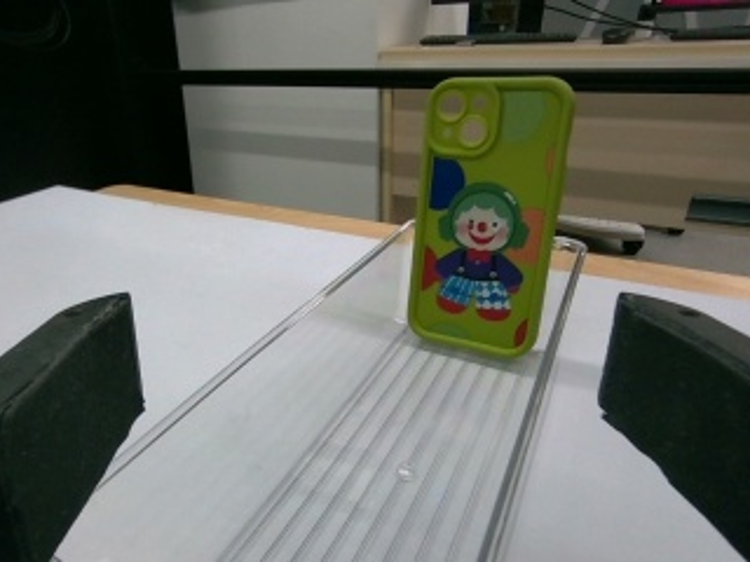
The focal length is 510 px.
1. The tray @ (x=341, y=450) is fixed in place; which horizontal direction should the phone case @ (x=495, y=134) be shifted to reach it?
Left
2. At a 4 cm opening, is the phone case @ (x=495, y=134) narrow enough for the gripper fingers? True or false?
False
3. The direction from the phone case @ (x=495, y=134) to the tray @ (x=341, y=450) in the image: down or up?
Down
